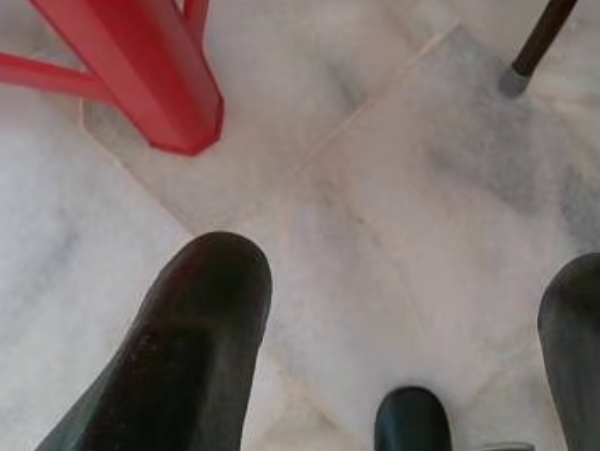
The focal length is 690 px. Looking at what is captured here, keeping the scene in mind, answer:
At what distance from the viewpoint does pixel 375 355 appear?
25.34 inches

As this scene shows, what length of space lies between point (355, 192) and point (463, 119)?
0.432 ft

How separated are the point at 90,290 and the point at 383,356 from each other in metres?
0.284

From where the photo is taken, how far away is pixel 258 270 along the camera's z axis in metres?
0.101

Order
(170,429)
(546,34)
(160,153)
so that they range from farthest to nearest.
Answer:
(160,153), (546,34), (170,429)

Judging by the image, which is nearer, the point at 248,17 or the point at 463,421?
the point at 463,421

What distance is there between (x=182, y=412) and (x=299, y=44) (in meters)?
0.663

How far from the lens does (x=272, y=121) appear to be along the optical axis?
68.4cm

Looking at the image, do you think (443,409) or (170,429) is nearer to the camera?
(170,429)

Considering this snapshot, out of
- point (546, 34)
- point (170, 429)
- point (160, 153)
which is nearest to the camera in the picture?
point (170, 429)

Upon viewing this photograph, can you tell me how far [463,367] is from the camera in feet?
2.100

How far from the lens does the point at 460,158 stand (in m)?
0.673

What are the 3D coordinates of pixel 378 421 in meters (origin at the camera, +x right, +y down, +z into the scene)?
(0.072, 0.181, 0.624)

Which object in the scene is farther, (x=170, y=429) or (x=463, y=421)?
(x=463, y=421)

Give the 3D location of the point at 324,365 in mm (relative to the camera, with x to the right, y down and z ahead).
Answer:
(23, 132, 643)

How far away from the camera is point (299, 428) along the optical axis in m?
0.635

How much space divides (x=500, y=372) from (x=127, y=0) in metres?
0.452

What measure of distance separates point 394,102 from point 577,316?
2.011 feet

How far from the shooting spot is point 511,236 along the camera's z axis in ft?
2.161

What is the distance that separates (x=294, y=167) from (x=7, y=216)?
0.277 meters

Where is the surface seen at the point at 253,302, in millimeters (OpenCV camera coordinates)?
(-7, 11, 96)

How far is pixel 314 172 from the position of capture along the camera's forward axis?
0.675m

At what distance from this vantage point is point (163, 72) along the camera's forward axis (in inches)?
21.18
